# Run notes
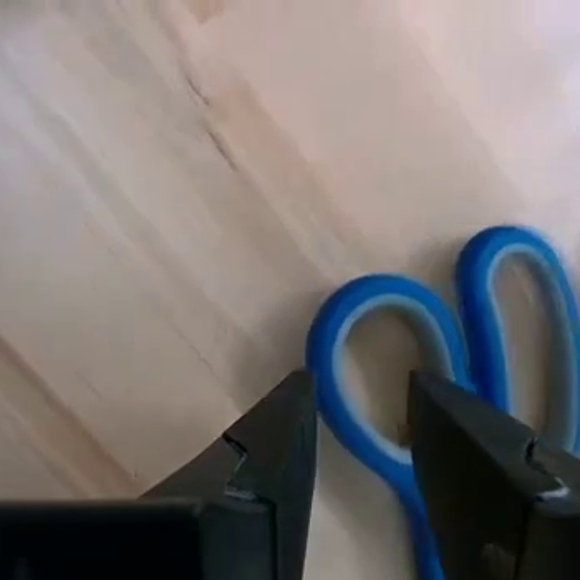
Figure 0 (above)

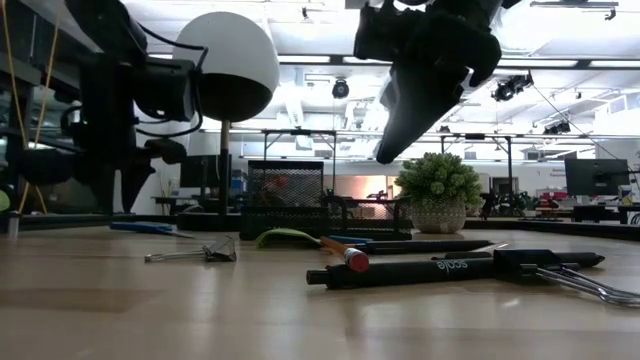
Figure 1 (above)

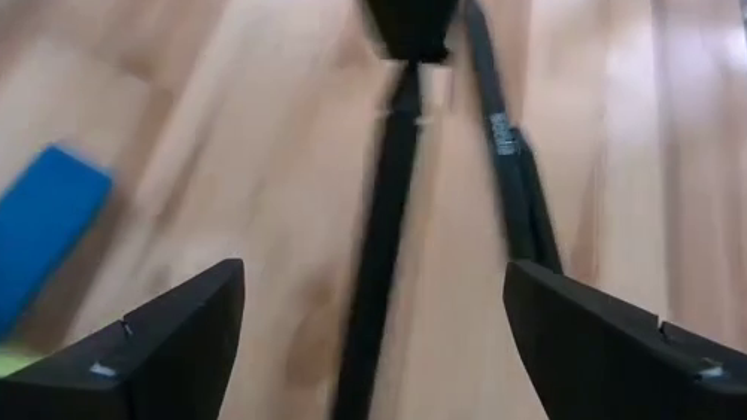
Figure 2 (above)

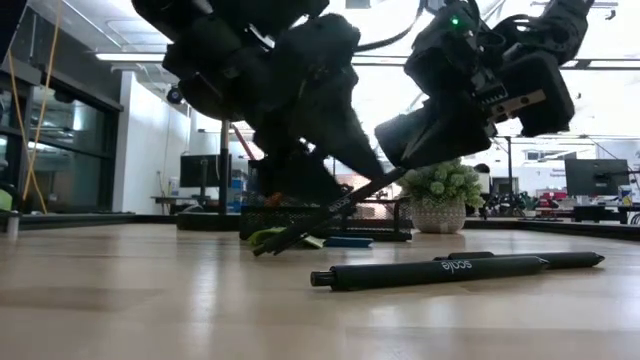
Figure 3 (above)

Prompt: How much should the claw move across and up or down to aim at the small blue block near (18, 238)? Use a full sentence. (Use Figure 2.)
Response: Aligning the claw with the small blue block near (18, 238) in the gripper's own frame takes 8.9 cm to the left and 0.6 cm up.

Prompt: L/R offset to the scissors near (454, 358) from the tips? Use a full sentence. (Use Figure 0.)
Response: The side offset from the fingertips to the scissors near (454, 358) works out to 2.3 cm to the right.

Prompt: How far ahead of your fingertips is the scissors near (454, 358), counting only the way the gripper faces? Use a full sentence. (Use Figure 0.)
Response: Moving straight along its axis, the tool tip reaches the level of the scissors near (454, 358) after 2.5 cm.

